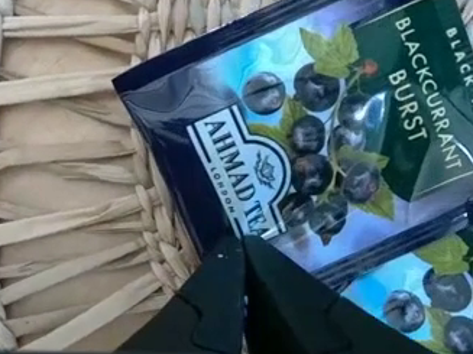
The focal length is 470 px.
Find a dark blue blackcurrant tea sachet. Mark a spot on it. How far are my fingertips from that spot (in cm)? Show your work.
Where the fingertips would meet: at (225, 258), depth ~ 11.0 cm
Dark blue blackcurrant tea sachet: at (314, 116), depth ~ 10.2 cm
Forward = object depth - fingertip depth = 10.2 - 11.0 = -0.8 cm
Right of the fingertips ~ 1.9 cm
Down from the fingertips ~ -3.2 cm
Total distance = sqrt(forward**2 + right**2 + down**2) = sqrt((-0.8)**2 + 1.9**2 + (-3.2)**2) = 3.8 cm
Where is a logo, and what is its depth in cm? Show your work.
Position in the image: (243, 158)
Edges: (221, 111), (278, 233)
Size in pixels = sqrt((278 - 221)**2 + (233 - 111)**2) = 135 px
Real size ~ 3.0 cm
Depth = focal length * real size / size in pixels = 470 * 3.0 / 135 = 10.4 cm
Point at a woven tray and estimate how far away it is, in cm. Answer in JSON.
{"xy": [19, 242], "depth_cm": 10.8}
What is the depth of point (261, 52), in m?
0.10
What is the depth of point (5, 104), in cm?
11.3
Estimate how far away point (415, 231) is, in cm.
10.7
